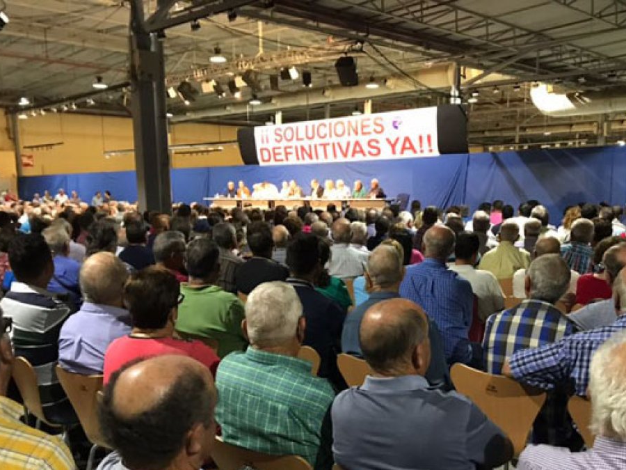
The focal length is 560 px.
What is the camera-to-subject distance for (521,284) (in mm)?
4312

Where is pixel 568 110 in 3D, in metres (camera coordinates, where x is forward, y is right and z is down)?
(14.25, 6.65, -3.24)

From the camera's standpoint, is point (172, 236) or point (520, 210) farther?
point (520, 210)

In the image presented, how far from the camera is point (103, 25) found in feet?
40.1

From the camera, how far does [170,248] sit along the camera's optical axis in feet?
13.9

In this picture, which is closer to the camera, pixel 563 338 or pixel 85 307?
pixel 563 338

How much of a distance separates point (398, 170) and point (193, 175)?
27.4ft

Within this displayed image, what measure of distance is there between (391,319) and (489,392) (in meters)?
0.85

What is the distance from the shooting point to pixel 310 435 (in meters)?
1.95

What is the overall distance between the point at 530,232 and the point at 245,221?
12.3 feet

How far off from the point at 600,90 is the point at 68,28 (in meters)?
12.8

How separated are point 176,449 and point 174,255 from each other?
3.19 metres

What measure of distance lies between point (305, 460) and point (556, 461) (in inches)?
30.8

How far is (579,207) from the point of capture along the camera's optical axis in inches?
300

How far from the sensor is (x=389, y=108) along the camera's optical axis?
21.5 metres

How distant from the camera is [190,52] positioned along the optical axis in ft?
47.1

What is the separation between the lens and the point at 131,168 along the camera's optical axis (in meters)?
26.6

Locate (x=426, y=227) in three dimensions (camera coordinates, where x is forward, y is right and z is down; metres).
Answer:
(6.29, 1.29, -0.09)

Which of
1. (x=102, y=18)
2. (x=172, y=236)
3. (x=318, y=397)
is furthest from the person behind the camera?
(x=102, y=18)

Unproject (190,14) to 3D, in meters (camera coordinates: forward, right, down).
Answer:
(7.87, -1.66, -3.02)

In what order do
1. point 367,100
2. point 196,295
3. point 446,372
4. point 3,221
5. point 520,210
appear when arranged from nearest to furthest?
point 446,372, point 196,295, point 3,221, point 520,210, point 367,100

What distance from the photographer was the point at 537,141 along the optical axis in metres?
26.4
